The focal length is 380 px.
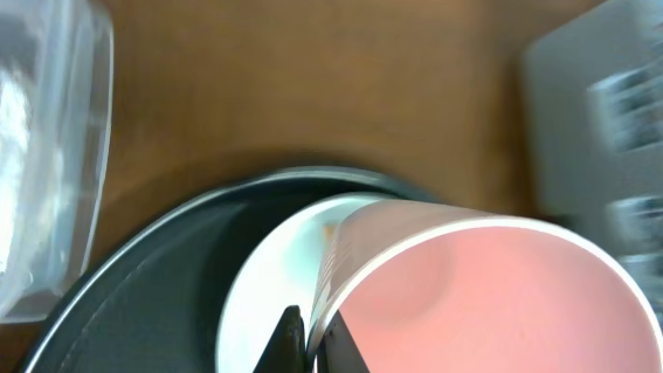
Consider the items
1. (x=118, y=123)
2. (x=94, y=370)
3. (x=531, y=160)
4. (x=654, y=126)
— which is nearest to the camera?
(x=94, y=370)

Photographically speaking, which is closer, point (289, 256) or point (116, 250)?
point (116, 250)

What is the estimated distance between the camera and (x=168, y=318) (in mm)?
222

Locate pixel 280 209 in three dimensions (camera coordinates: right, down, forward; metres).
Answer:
(-0.035, 0.016, 0.257)

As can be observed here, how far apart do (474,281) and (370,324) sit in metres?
0.04

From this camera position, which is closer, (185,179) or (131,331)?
(131,331)

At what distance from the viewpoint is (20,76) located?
0.20 m

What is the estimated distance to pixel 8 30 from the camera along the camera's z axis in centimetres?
22.0

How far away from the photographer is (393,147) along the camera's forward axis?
305mm

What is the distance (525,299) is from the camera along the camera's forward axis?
5.09 inches

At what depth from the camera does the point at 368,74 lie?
0.31 metres

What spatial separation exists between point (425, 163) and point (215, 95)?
171mm

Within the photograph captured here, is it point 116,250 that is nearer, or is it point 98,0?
point 116,250

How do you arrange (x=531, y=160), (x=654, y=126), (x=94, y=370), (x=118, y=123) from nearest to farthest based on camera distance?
(x=94, y=370) → (x=118, y=123) → (x=654, y=126) → (x=531, y=160)

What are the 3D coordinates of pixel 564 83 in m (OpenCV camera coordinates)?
(0.202, -0.089, 0.337)

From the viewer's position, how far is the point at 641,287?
27.4cm

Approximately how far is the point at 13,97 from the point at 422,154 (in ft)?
0.89

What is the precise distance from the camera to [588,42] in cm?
32.1

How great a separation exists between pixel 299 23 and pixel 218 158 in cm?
12.8

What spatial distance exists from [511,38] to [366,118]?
0.624 ft

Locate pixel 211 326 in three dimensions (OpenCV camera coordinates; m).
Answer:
(-0.074, 0.086, 0.229)

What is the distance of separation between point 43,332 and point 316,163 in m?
0.19

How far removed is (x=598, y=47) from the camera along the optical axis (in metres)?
0.31
